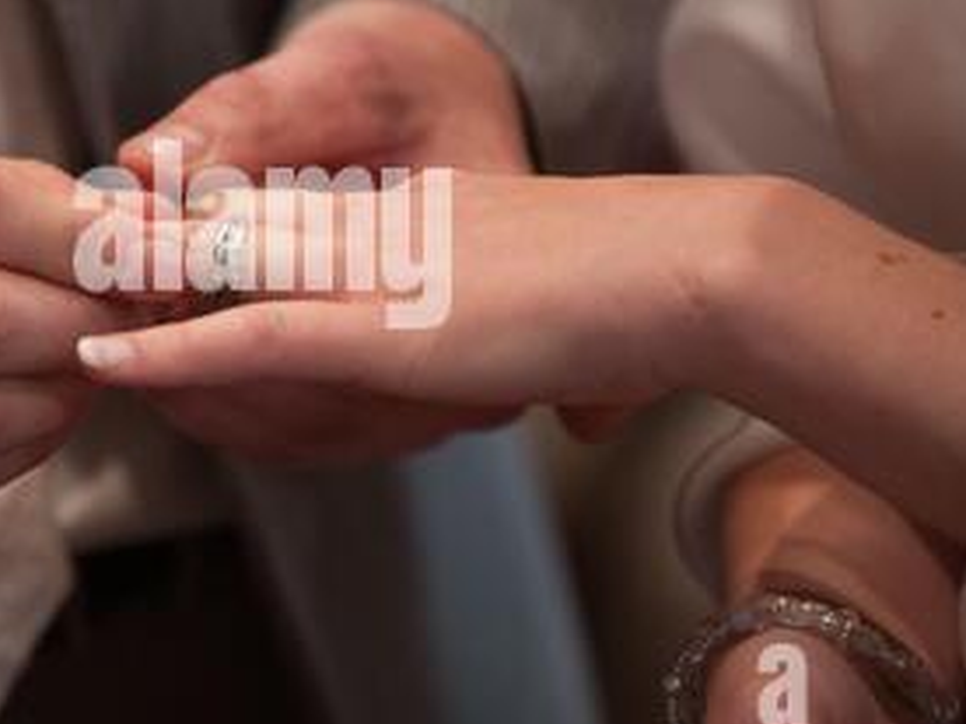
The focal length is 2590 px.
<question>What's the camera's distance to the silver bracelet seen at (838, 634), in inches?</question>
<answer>23.6 inches</answer>
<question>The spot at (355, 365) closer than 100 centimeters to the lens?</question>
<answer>yes</answer>
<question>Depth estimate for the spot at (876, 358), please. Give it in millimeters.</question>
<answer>552 millimeters</answer>
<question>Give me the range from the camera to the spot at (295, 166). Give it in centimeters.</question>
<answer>66.6 centimeters</answer>
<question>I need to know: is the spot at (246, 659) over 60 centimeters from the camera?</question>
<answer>yes</answer>
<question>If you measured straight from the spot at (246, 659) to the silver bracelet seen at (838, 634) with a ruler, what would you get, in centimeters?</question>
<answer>25.7 centimeters</answer>
